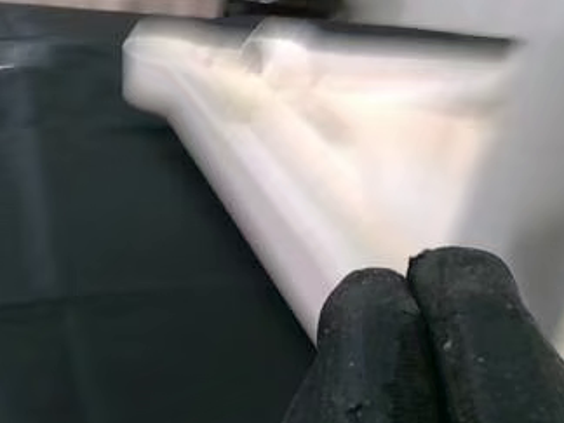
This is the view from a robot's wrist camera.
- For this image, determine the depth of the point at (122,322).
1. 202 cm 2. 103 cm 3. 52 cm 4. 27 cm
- 4.
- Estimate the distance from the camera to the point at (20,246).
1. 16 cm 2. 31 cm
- 2.
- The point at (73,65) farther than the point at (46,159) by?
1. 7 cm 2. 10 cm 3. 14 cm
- 3.
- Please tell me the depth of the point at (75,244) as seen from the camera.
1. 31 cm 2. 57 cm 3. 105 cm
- 1.
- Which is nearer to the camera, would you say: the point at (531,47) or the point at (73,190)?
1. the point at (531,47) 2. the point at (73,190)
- 1.
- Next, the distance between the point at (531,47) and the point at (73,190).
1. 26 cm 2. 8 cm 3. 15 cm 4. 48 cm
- 1.
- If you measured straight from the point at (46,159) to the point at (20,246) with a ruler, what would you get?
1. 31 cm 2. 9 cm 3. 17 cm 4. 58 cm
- 2.
